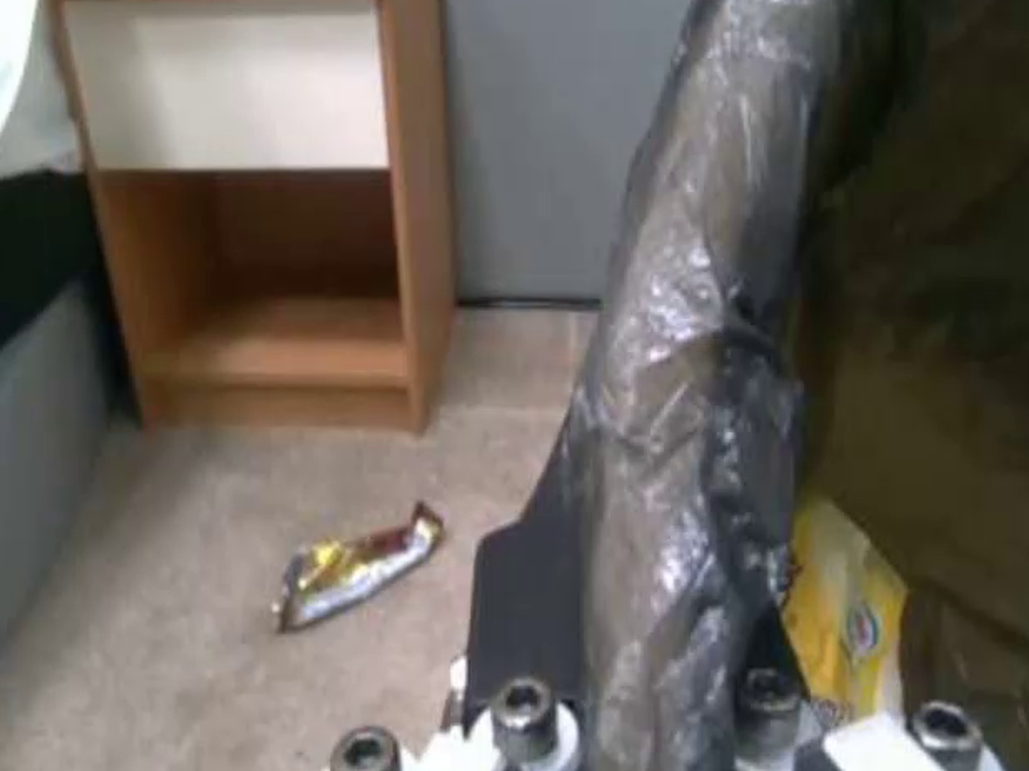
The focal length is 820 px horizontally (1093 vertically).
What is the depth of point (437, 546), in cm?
92.0
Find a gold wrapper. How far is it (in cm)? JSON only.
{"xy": [356, 571], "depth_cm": 85.4}
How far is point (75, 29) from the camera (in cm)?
88.5
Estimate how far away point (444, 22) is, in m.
1.154
